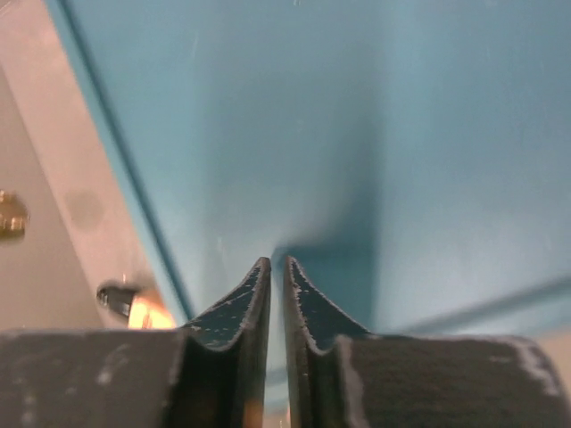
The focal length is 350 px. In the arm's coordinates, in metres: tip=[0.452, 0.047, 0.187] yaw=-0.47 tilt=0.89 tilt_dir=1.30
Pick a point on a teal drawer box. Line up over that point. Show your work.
Teal drawer box: at (357, 134)
Going straight down, the gripper lands at: (280, 261)
Error right in the picture ≈ 0.034 m
Error up in the picture ≈ 0.055 m
Picture right, in the arm's axes = (cos(yaw), sin(yaw)) = (cos(-0.47), sin(-0.47)) = (0.892, -0.453)
Picture up, in the arm's axes = (-sin(yaw), cos(yaw)) = (0.453, 0.892)
Move = error right × picture right + error up × picture up = 0.034 × (0.892, -0.453) + 0.055 × (0.453, 0.892) = (0.055, 0.034) m
Goal = tip + move = (0.452, 0.047) + (0.055, 0.034) = (0.507, 0.081) m
Length of the move = √(0.055² + 0.034²) = 0.065 m
Lined up already (within 0.02 m)? 0.065 ≥ 0.02, so no
